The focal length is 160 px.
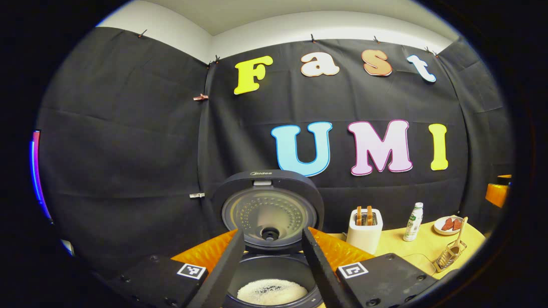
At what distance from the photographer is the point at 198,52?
3.412 ft

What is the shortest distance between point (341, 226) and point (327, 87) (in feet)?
2.879

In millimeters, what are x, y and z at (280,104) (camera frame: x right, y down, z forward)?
(40, -325, 888)

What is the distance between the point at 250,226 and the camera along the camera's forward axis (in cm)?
35.2

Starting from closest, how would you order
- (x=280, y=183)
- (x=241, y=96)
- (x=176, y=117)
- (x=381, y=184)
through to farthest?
(x=280, y=183)
(x=381, y=184)
(x=176, y=117)
(x=241, y=96)

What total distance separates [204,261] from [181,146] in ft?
3.119

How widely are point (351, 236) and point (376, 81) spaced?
92.1 centimetres

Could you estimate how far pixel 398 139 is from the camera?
65.7cm

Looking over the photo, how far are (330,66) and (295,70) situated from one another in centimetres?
22.3

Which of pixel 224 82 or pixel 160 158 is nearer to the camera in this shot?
pixel 160 158

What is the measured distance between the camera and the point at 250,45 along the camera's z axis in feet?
3.367

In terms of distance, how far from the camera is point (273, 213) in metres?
0.348

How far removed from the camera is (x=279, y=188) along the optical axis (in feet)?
0.952

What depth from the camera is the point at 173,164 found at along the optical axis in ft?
2.591

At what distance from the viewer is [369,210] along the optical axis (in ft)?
1.573

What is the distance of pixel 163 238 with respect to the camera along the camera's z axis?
1.987 feet

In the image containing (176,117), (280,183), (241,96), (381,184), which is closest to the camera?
(280,183)

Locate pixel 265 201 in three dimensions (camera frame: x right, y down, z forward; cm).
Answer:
(-1.9, 11.7, 33.4)

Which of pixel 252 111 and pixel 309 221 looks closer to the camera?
pixel 309 221

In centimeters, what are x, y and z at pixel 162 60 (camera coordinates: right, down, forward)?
(-71.1, -68.5, 66.4)

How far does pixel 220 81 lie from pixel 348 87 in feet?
2.967

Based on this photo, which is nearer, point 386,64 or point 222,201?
point 222,201

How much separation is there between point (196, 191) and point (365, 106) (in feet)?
3.805
